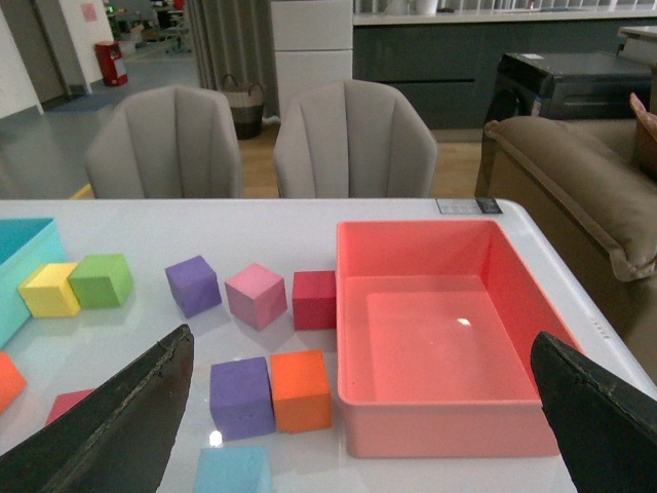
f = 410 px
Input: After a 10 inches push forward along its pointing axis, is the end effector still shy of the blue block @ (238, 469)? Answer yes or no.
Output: no
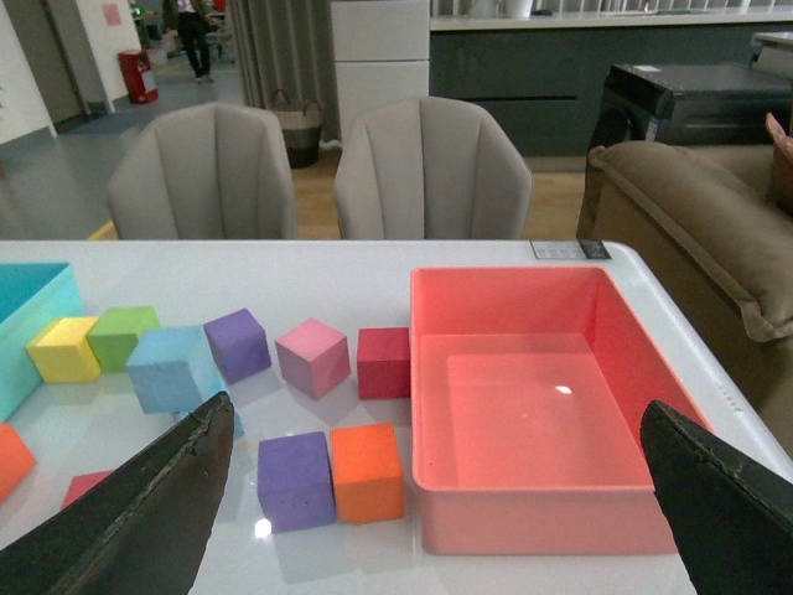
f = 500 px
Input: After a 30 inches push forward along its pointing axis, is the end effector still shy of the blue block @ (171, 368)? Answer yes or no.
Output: no
